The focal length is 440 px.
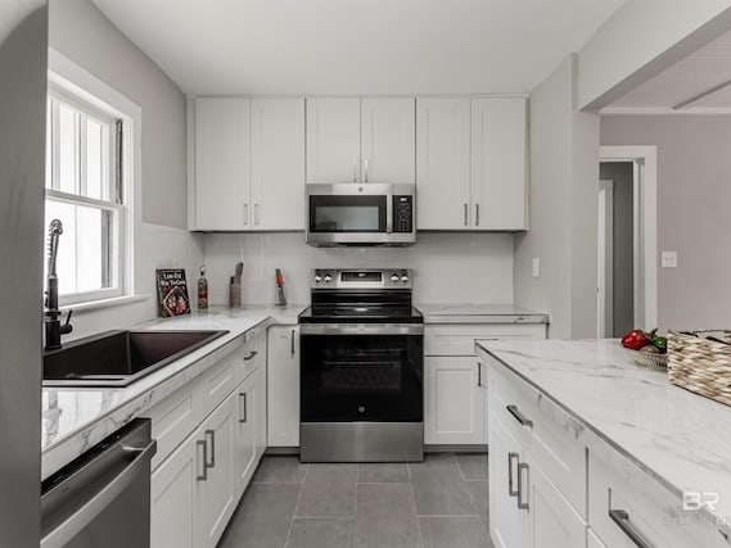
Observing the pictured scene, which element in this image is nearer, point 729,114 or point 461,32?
point 461,32

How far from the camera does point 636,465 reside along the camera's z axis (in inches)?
26.9

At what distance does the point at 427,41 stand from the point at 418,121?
732mm

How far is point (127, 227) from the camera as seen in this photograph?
2.26 meters

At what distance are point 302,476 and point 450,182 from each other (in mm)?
2083

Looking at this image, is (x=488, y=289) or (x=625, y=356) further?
(x=488, y=289)

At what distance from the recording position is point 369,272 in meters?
3.22

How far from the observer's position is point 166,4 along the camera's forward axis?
6.33 ft

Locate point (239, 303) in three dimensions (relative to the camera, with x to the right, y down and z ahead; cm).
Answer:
(-92, 22, 320)

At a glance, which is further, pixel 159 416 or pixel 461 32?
pixel 461 32

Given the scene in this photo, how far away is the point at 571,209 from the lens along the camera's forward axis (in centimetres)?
243

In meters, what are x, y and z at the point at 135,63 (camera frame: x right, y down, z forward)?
(-1.21, -1.11, 2.28)

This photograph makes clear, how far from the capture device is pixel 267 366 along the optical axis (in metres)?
2.71

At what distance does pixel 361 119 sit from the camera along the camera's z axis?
298cm

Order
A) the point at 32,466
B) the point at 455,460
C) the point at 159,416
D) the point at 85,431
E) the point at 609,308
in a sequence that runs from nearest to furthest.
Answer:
1. the point at 32,466
2. the point at 85,431
3. the point at 159,416
4. the point at 455,460
5. the point at 609,308

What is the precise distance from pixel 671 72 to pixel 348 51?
196 centimetres

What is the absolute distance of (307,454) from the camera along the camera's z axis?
8.76ft

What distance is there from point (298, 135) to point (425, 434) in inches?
83.9

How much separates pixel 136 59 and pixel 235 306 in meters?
1.64

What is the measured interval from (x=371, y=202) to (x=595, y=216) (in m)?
1.31

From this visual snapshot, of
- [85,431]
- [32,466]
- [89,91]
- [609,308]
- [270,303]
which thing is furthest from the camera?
[609,308]

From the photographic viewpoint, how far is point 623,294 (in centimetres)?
410

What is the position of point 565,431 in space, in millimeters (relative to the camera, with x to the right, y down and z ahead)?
(467, 369, 1035)
